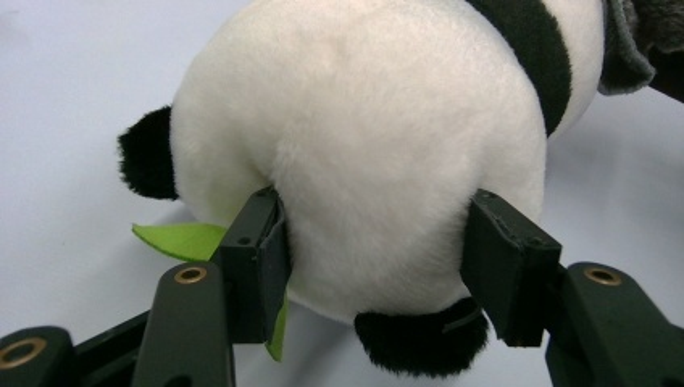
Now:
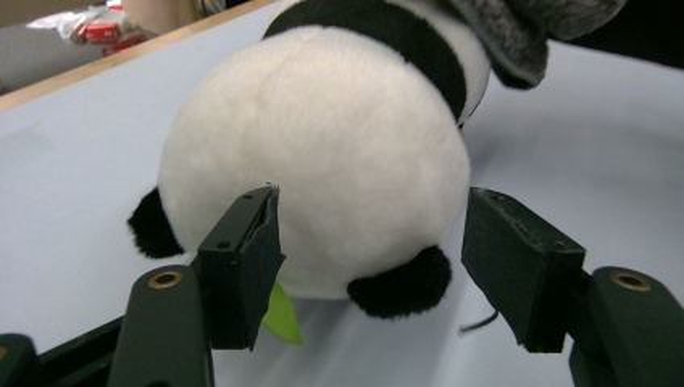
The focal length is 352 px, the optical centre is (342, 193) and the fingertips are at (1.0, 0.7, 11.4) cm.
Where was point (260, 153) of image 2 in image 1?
[320, 126]
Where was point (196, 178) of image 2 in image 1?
[230, 128]
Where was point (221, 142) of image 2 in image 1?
[273, 90]
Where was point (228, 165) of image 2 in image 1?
[272, 125]
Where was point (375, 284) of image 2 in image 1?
[391, 325]
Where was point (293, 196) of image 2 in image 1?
[341, 196]
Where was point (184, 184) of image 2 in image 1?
[214, 130]
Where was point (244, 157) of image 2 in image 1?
[296, 122]
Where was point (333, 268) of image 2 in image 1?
[349, 291]
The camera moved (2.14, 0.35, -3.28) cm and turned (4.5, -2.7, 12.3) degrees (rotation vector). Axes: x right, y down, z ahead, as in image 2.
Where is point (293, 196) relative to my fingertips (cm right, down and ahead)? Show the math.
Same point in image 1: (341, 196)
Lens distortion: small
With the camera's turn undone = (341, 196) rotated by (-4.5, 2.7, -12.3) degrees = (361, 222)
Shift in x = 361 − 293 = 68 px
Pixels from centre = 361 − 342 = 19 px
Depth = (focal length × move right − pixels from centre × move ahead) ÷ shift = (352 × 2.14 − 19 × (-3.28)) ÷ 68 = (753.28 − (-62.32)) ÷ 68 = 815.6 ÷ 68 = 12.0 cm
Right of the camera = (x − centre x) × depth ÷ focal length = (293 − 342) × 12.0 ÷ 352 = -1.7 cm
Down from the camera = (y − centre y) × depth ÷ focal length = (196 − 193) × 12.0 ÷ 352 = 0.1 cm
Offset = (right, down, depth) − fingertips = (-1.7, 0.1, 12.0) − (1.0, 0.7, 11.4) = (-2.7, -0.6, 0.6) cm
Between the fingers? maybe
